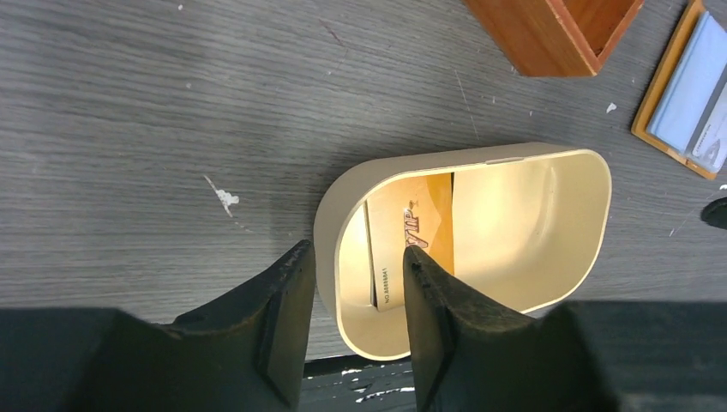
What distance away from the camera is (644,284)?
0.375 meters

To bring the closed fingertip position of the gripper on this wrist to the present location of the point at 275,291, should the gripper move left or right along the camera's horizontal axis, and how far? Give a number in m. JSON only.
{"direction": "left", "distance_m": 0.020}

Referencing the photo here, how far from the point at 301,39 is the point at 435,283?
0.431ft

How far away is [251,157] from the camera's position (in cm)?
17.8

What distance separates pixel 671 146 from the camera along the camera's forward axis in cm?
30.7

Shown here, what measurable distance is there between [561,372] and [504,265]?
24.6cm

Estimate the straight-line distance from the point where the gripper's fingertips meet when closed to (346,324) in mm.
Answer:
64

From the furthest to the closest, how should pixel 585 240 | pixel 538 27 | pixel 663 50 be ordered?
pixel 663 50 > pixel 585 240 > pixel 538 27

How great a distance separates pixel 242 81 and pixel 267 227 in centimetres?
7.1

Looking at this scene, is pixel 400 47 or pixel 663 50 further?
pixel 663 50

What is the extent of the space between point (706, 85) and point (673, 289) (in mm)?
227

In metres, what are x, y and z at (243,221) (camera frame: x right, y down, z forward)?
(-0.060, 0.006, 0.185)

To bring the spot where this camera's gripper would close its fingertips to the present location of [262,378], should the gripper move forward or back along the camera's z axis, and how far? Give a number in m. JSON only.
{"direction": "back", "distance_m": 0.079}

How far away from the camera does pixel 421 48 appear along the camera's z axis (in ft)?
0.649

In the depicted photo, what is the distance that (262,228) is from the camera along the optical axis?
0.191m

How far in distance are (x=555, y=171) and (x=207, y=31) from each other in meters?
0.227

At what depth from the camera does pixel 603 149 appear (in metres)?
0.286

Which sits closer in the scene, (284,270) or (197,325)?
(197,325)

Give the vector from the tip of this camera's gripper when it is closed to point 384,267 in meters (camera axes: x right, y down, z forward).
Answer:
(0.015, 0.017, 0.070)

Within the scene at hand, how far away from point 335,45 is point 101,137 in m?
0.110

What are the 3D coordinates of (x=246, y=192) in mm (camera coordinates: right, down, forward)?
(-57, -8, 182)

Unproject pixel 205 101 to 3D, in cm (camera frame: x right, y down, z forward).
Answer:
(-7.0, -4.7, 16.3)

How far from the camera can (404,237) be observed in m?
0.219

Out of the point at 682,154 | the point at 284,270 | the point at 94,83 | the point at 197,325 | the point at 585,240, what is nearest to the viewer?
the point at 197,325

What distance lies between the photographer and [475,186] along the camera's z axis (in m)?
0.236

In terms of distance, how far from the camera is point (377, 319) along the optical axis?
21.9 centimetres

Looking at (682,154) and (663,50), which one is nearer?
(663,50)
